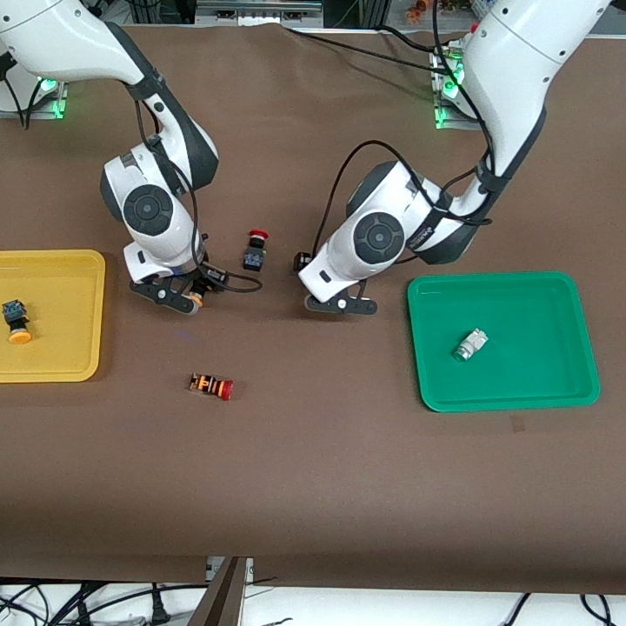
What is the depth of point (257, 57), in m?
1.291
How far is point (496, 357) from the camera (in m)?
1.076
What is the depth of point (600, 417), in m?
1.042
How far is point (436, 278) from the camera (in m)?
1.108
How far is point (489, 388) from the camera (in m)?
1.055
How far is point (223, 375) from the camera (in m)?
1.065
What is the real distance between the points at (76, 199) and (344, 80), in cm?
65.2
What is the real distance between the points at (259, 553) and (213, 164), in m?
0.644
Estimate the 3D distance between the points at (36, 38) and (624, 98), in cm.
125.9
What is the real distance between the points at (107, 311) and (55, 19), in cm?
55.3
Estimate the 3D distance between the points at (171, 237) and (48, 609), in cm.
65.8
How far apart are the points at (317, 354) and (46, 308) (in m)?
0.534
